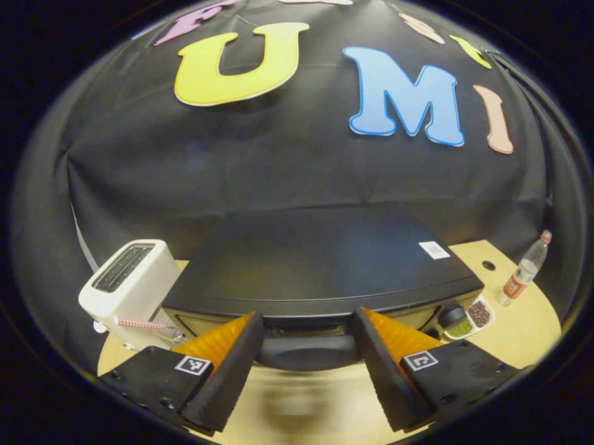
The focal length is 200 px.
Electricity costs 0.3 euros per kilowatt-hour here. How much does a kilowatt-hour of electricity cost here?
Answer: It costs 0.3 euros per kilowatt-hour.
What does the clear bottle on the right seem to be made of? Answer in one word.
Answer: Plastic
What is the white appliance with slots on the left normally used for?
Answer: It is normally used for toasting slices of bread.
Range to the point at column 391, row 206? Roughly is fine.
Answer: 0.46 m from the camera.
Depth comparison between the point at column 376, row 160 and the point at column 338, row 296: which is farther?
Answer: The point at column 376, row 160 is more distant.
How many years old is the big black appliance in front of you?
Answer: I can't tell its age from this photo.
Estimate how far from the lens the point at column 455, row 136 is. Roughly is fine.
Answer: The depth is 0.37 m.
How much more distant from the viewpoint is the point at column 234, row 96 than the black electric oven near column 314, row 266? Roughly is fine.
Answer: 0.13 m.
